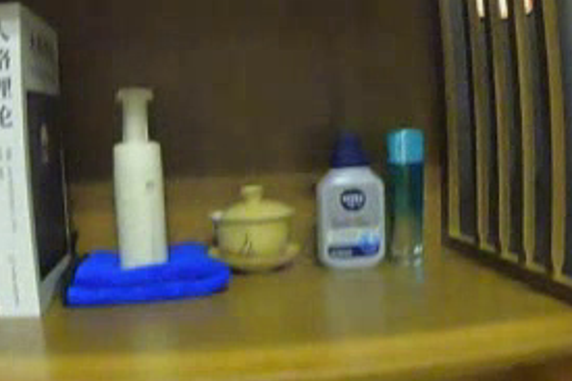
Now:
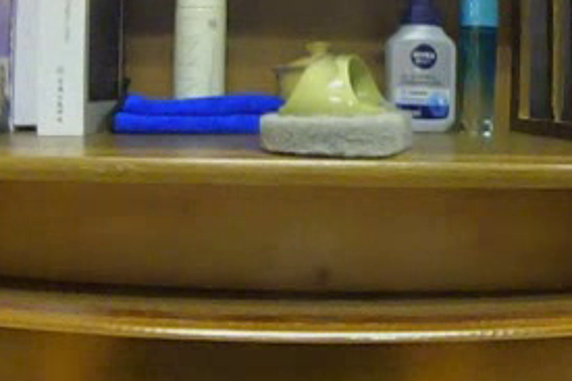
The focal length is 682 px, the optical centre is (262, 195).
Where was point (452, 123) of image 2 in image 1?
[383, 258]
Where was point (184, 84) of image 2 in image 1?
[128, 247]
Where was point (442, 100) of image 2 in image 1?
[371, 238]
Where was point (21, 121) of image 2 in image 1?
out of view
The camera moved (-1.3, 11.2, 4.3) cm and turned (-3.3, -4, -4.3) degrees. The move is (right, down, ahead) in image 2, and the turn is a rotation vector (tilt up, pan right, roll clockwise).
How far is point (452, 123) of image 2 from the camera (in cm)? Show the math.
Same point in image 1: (383, 258)
Lens distortion: too large to triangulate
Depth ~ 58.8 cm
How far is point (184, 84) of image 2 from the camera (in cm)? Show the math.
Same point in image 1: (128, 247)
Lens distortion: too large to triangulate
Depth ~ 56.7 cm
